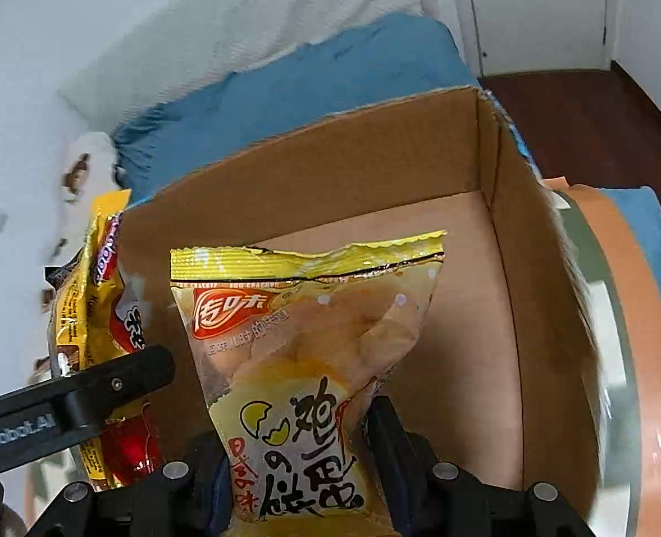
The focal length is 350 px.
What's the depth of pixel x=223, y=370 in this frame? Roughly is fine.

approximately 8 cm

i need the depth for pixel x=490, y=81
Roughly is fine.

approximately 145 cm

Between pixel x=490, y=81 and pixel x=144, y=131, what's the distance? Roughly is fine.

approximately 164 cm

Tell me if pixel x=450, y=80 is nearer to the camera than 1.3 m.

yes

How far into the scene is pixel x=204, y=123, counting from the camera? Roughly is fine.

approximately 110 cm

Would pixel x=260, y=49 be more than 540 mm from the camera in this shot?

yes

